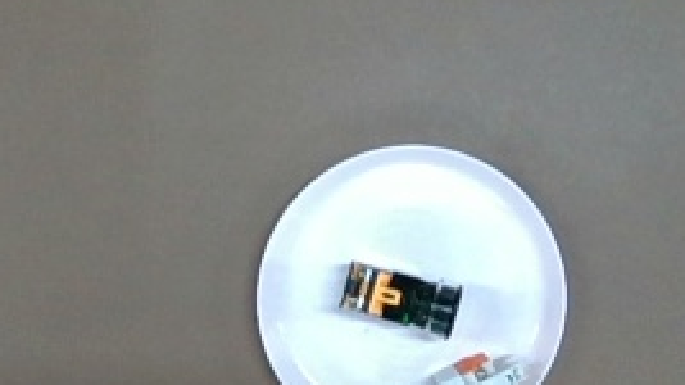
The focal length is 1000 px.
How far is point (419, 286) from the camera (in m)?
0.576
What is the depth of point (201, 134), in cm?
60.8
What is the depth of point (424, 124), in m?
0.603
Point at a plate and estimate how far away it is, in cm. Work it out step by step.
Location: (422, 211)
Endpoints: (257, 299), (565, 299)
Span in pixels = 565 − 257 = 308 px
Physical span ≈ 18.5 cm
Depth = focal length × physical span / span in pixels = 1000 × 18.5 / 308 = 60.1 cm
